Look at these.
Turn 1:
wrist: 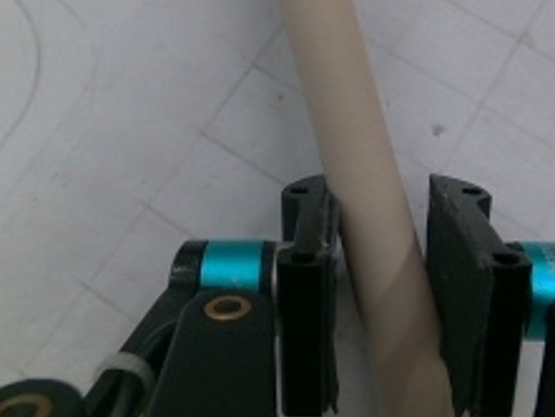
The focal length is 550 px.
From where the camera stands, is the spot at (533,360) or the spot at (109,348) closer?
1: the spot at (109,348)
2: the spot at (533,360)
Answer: 2
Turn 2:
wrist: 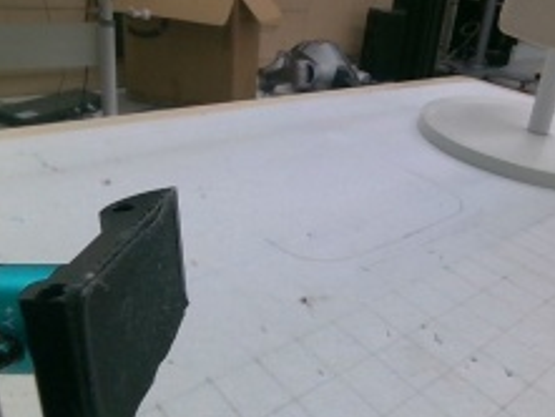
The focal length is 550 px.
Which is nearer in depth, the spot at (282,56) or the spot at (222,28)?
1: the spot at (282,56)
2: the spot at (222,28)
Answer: 2
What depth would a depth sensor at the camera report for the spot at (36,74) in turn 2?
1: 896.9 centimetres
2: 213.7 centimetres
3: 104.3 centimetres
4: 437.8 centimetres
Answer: 2
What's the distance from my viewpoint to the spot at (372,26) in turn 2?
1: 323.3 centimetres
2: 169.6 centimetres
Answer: 1
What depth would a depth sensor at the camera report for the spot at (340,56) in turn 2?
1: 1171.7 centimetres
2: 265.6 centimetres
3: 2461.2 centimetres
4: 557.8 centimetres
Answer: 2
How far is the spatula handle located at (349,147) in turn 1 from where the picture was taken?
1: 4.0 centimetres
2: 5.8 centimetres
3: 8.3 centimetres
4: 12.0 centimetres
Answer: 3
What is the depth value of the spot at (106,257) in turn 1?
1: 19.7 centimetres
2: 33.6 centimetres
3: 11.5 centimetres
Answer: 3
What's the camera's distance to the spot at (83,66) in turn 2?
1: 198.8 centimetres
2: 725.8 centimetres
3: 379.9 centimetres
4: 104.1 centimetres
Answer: 1
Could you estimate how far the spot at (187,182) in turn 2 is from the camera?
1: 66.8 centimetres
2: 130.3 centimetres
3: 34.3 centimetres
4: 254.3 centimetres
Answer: 3
